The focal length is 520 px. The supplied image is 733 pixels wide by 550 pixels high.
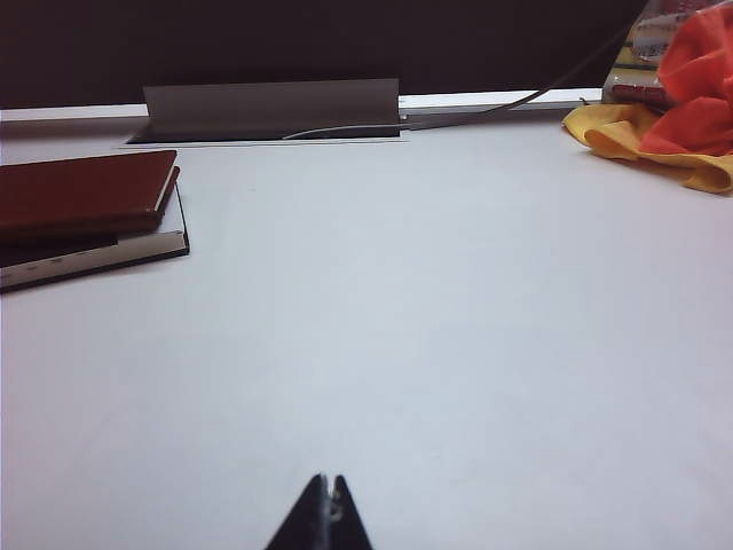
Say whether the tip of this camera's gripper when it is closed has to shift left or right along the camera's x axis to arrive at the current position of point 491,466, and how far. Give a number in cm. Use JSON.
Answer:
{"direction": "right", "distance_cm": 6.7}

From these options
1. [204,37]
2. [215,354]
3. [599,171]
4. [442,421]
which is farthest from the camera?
[204,37]

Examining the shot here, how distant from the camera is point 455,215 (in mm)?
487

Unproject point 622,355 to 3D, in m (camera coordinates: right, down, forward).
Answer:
(0.152, 0.050, 0.319)

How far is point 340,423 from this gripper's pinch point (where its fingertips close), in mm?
192

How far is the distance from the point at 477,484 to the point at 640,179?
16.53 inches

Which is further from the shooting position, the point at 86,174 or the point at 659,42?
the point at 659,42

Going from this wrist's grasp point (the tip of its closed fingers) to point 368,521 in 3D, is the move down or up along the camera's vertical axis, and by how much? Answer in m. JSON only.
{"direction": "down", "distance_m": 0.074}

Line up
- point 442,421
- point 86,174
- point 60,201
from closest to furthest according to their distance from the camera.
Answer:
point 442,421
point 60,201
point 86,174

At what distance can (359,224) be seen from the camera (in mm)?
481

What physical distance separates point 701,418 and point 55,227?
45.8cm

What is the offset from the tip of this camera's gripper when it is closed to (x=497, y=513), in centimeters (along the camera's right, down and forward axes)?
(6.5, 7.1, 13.9)

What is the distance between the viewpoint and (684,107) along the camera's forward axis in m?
0.555

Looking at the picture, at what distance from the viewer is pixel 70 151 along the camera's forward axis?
68.7 cm

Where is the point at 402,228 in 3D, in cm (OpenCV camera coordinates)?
(2.7, -4.1, 46.9)

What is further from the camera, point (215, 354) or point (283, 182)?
point (283, 182)

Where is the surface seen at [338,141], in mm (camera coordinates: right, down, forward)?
(-45, -172, 679)

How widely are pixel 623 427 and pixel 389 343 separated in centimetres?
14.0

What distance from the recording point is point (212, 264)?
0.430 m

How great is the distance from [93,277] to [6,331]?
0.241 ft

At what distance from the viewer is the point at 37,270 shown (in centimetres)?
40.5

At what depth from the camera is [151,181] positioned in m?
0.470

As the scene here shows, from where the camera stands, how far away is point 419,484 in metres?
0.249

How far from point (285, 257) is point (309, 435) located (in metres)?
0.192

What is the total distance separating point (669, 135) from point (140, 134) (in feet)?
2.220

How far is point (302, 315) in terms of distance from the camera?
0.366 meters
